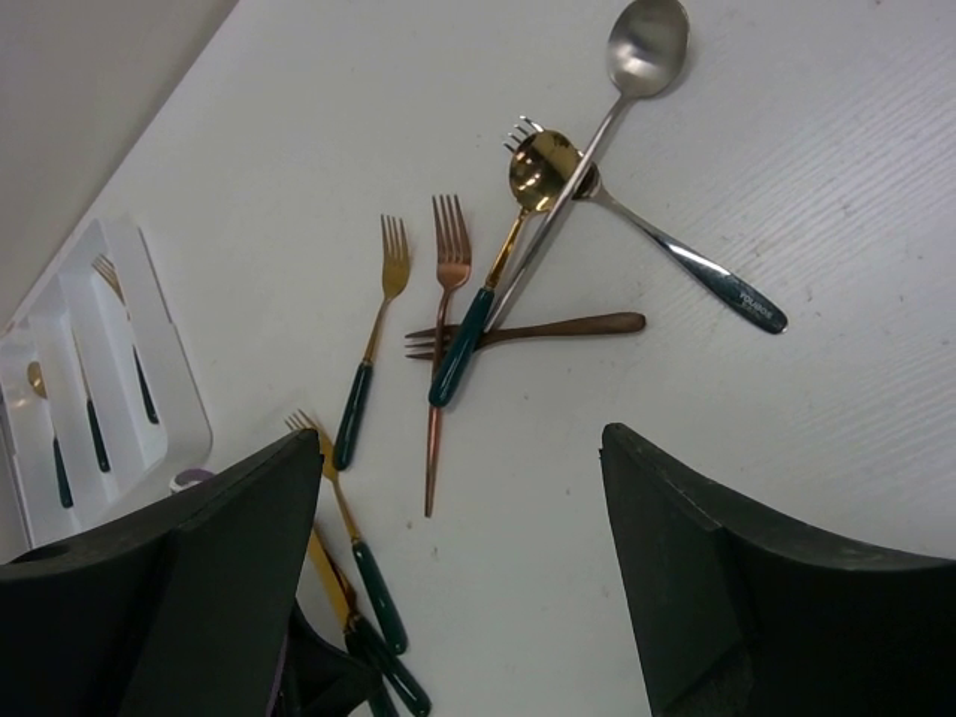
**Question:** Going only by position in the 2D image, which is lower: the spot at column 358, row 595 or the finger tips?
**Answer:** The spot at column 358, row 595

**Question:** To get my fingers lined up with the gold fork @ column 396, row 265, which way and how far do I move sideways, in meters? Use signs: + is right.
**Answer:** -0.054

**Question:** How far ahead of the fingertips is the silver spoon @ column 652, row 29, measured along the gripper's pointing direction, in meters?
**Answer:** 0.258

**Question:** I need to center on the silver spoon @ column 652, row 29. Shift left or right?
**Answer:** right

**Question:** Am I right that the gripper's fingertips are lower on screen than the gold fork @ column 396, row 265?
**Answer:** Yep

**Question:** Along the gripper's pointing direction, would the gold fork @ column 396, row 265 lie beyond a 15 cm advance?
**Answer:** Yep

